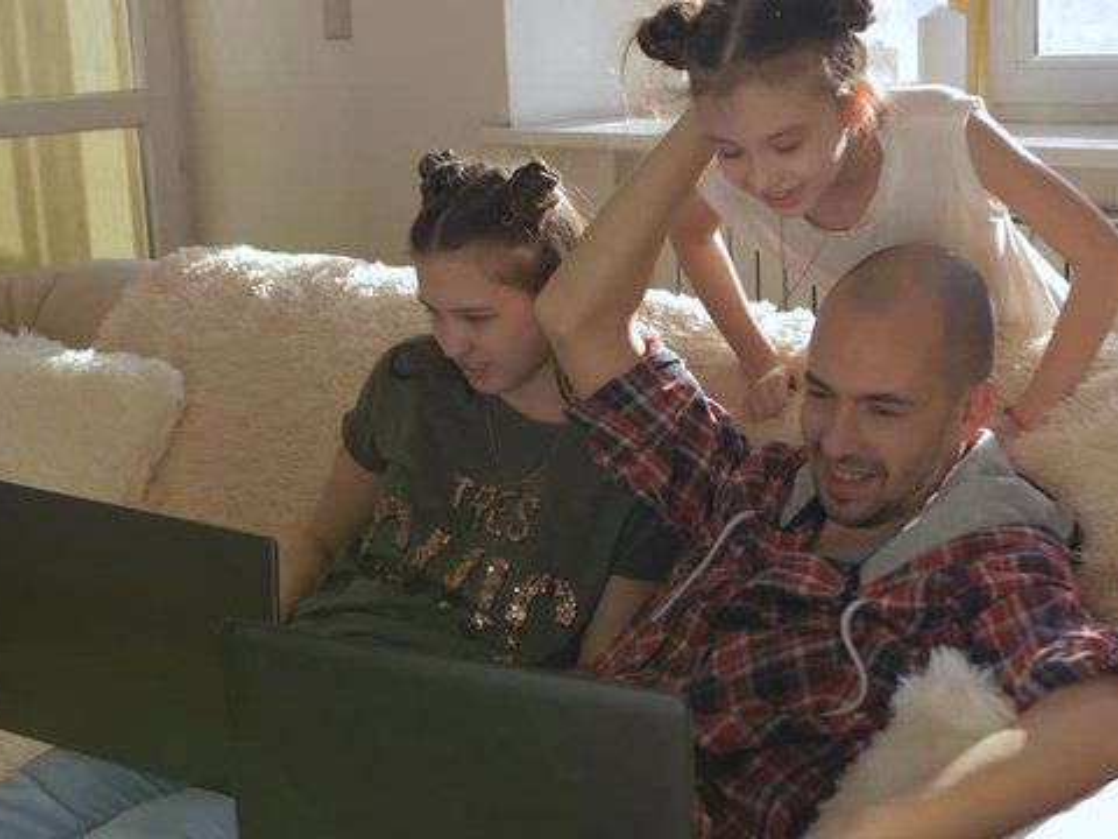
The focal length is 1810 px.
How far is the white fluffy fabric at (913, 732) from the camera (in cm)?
144.6
